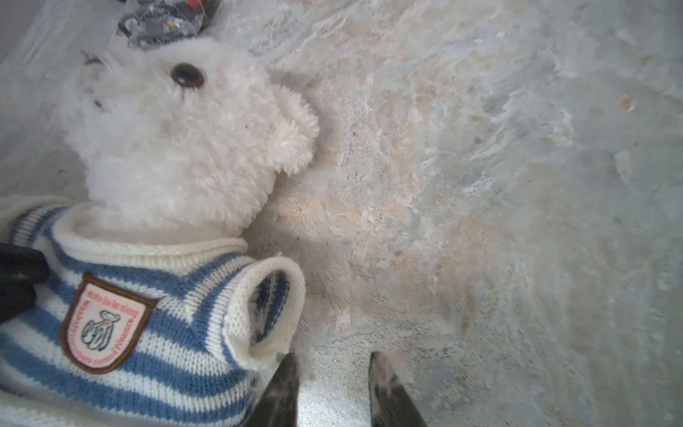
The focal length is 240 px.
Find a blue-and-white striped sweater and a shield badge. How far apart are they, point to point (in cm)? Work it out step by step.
Blue-and-white striped sweater: pixel (183, 380), depth ≈ 10.5 cm
Shield badge: pixel (107, 316), depth ≈ 10.6 cm
Difference across the image ≈ 4.3 cm
Depth difference = 10.6 - 10.5 = 0.1 cm
Total distance = √(difference across the image² + depth difference²) = √(4.3² + 0.1²) = 4.3 cm
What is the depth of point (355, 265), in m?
0.168
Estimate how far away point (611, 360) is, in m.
0.125
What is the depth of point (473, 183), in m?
0.164
